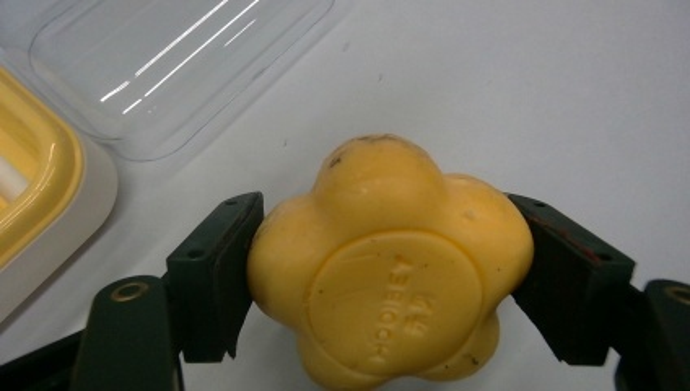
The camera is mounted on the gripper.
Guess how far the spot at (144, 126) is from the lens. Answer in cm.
14.8 cm
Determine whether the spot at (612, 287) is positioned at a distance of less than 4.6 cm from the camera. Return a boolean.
false
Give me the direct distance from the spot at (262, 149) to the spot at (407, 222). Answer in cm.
9.8 cm
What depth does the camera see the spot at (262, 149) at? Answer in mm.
146 mm
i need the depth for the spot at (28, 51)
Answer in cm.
15.9 cm
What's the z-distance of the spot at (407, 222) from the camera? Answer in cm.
6.3 cm
